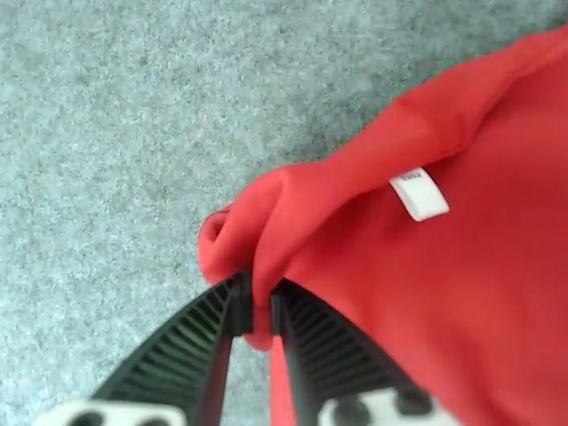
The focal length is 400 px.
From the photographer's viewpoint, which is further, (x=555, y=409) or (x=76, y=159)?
(x=76, y=159)

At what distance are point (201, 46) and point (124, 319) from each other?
0.137 metres

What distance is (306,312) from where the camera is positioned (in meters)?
0.112

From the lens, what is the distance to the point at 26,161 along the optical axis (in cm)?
21.7

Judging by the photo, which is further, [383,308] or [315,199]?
[383,308]

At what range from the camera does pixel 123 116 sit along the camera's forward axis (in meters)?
0.199

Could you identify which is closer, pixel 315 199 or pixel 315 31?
pixel 315 199

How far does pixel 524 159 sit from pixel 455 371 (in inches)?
3.12

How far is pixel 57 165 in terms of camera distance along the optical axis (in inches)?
8.31

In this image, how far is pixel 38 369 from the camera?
0.708ft

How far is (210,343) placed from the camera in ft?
0.320

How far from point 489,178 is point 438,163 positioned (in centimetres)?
1.8

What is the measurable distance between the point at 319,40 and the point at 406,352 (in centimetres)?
13.1

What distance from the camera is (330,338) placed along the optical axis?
0.325 ft

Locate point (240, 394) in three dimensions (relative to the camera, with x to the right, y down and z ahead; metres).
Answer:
(-0.019, 0.082, 0.182)

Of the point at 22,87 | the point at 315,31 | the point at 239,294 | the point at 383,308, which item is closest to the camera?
the point at 239,294

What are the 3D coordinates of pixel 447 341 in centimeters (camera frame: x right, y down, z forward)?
(6.0, 4.6, 14.6)

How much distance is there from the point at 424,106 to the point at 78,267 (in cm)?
18.1

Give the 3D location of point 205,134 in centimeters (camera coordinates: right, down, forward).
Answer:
(-3.6, -3.7, 18.6)

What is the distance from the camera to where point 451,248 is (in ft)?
0.482

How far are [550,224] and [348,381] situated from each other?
0.331ft

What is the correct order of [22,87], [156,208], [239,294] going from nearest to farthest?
[239,294] → [156,208] → [22,87]

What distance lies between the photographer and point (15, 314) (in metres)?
0.220
